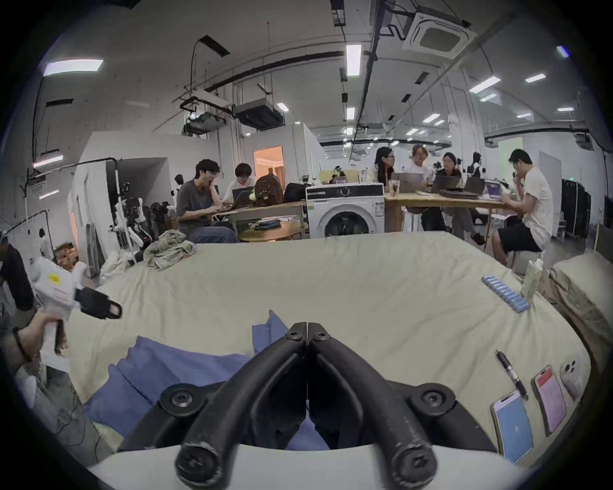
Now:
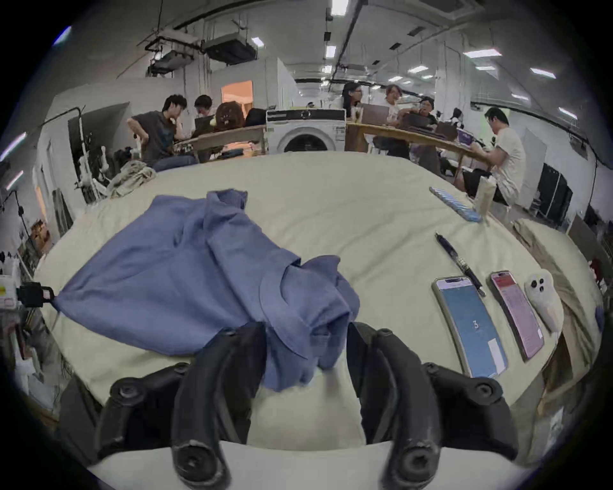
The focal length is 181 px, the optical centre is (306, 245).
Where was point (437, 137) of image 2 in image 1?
[469, 198]
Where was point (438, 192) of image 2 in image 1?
[489, 281]
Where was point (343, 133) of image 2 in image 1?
[382, 208]
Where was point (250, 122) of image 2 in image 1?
[289, 198]
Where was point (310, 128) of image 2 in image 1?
[350, 205]
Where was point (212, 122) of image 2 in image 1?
[251, 197]
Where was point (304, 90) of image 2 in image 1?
[329, 152]
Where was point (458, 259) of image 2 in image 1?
[512, 373]
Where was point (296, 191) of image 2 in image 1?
[365, 312]
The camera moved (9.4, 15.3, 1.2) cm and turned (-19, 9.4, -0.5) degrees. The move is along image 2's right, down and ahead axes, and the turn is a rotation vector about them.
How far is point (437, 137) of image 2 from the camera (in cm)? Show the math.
Same point in image 1: (469, 198)
Lens distortion: too large to triangulate
Depth ≈ 103.6 cm
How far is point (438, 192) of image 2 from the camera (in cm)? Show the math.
Same point in image 1: (489, 281)
Lens distortion: too large to triangulate
Depth ≈ 46.2 cm
